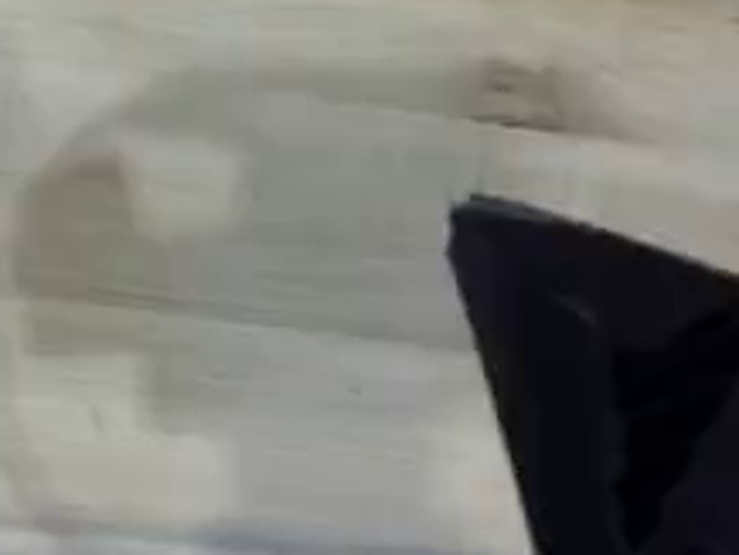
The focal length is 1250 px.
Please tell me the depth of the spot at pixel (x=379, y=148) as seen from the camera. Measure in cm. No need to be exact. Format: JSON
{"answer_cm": 50}

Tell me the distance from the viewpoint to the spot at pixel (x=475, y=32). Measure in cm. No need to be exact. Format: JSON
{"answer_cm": 50}

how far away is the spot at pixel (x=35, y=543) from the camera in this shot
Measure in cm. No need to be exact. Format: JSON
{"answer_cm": 48}

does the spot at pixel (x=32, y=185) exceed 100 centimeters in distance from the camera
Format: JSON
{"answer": false}

